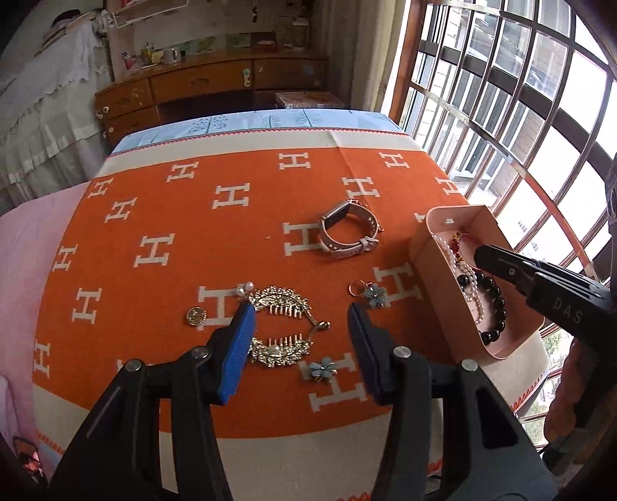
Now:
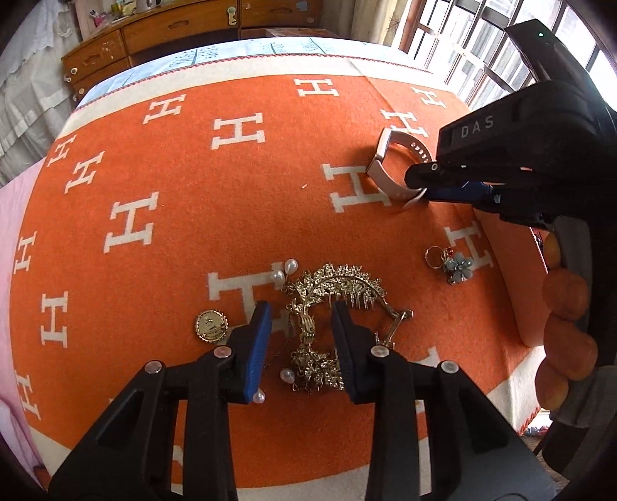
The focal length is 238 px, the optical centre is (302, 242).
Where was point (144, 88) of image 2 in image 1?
[168, 150]
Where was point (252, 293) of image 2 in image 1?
[223, 300]
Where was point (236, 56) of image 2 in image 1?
[240, 129]
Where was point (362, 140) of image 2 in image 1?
[317, 204]
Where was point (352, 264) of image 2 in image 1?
[289, 288]
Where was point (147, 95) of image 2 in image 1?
[170, 157]
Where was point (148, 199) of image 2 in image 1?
[167, 237]
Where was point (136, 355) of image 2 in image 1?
[144, 331]
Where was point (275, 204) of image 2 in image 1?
[247, 248]
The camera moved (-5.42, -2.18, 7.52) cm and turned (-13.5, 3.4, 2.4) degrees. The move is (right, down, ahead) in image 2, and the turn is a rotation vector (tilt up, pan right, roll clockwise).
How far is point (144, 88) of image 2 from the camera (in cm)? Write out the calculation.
Same point in image 1: (168, 150)
Lens distortion: too large to triangulate
Depth by eye ≈ 22.3 cm
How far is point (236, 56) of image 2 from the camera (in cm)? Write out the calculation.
Same point in image 1: (240, 129)
Lens distortion: too large to triangulate
Depth by eye ≈ 26.7 cm
